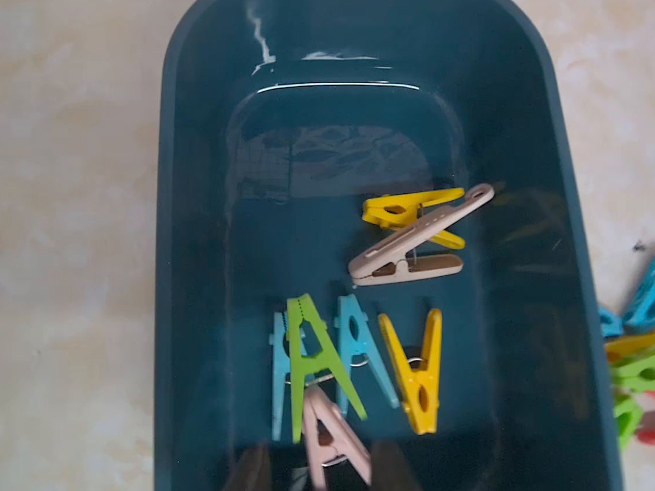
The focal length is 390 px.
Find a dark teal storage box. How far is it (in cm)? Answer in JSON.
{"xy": [351, 84], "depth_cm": 22.0}
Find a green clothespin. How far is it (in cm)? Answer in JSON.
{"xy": [641, 373], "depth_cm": 19.6}
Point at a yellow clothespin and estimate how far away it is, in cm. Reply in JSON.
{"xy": [416, 380], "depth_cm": 18.7}
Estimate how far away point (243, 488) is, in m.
0.077
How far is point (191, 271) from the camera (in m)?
0.154
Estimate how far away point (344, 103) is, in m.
0.219
